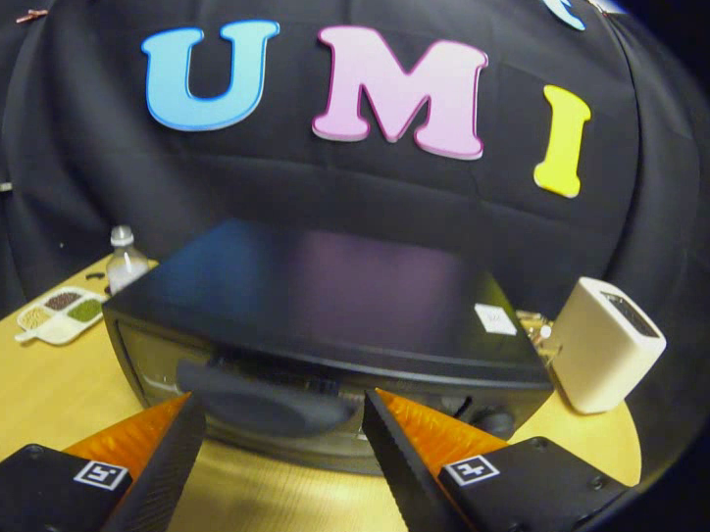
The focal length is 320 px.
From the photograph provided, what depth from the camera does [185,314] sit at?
18.0 centimetres

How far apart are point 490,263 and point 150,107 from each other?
2.814ft

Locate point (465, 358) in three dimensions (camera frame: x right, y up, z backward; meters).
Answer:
(0.071, -0.064, -0.185)

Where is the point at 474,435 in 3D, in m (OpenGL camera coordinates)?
(0.049, -0.071, -0.099)

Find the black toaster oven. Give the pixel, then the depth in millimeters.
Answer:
(322, 335), 186 millimeters

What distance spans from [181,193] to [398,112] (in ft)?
1.632

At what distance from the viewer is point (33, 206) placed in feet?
1.669

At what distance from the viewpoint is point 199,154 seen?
578 mm

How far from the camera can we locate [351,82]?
538 millimetres

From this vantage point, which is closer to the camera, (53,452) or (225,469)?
(53,452)

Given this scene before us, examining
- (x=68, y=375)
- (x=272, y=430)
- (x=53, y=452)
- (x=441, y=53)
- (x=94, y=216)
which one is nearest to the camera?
(x=53, y=452)

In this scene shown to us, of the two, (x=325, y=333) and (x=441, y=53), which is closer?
(x=325, y=333)

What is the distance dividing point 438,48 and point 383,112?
0.223 meters

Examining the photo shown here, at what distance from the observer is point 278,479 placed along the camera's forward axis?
0.229 metres

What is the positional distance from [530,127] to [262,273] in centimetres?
68.1

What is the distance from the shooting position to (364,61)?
0.516 m

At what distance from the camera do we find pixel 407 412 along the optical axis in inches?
4.83

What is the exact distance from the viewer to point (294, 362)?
165 millimetres
